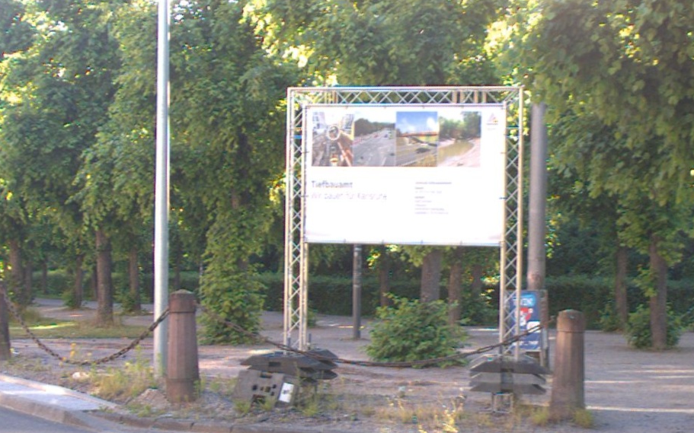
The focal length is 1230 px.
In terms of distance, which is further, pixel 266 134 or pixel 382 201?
pixel 266 134

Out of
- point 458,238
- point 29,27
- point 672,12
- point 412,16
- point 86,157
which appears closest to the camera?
point 672,12

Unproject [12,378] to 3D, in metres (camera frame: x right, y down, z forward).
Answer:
(-4.57, 2.13, 17.10)

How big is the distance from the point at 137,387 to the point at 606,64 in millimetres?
6524

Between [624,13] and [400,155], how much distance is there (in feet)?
9.78

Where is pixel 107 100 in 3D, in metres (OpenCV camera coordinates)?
(-6.05, -2.79, 31.75)

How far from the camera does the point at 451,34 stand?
20.0 metres

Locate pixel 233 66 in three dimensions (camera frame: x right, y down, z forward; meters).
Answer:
(-2.40, -3.03, 26.56)

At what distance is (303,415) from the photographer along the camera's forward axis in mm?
12934

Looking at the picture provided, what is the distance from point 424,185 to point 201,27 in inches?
511

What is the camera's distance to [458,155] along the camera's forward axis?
14.1 m

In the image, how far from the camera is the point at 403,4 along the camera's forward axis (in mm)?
19547

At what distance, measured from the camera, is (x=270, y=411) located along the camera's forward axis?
1318 cm

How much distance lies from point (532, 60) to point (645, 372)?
276 inches

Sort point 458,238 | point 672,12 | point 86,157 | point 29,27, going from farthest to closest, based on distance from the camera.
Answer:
point 29,27 > point 86,157 > point 458,238 > point 672,12

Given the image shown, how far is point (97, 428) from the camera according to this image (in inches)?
513

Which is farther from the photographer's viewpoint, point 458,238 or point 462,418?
point 458,238

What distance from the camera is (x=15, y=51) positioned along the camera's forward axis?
37.8 meters

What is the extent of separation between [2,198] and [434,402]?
24.2 metres

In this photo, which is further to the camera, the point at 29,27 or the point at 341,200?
the point at 29,27

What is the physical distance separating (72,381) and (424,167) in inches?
223

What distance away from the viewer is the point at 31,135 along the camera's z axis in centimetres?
3007

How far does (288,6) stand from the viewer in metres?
20.4
